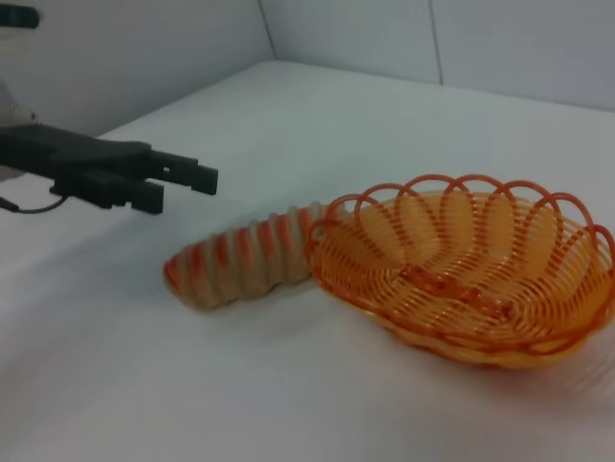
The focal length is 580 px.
Query: What's the distance from my viewpoint to the basket at x=462, y=269?
Result: Approximately 15 in.
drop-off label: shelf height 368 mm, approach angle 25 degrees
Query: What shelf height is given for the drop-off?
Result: 368 mm
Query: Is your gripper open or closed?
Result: Open
Query: what's the real distance the bread at x=244, y=266 to pixel x=282, y=196
Result: My estimate is 6 in.
Query: i need the depth for the bread at x=244, y=266
Result: About 16 in from the camera.
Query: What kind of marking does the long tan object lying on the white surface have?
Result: It has reddish-orange stripes running across its ridged surface.
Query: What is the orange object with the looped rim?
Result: It is a woven basket.
Query: Range to pixel x=131, y=375?
Result: It's about 15 in away.
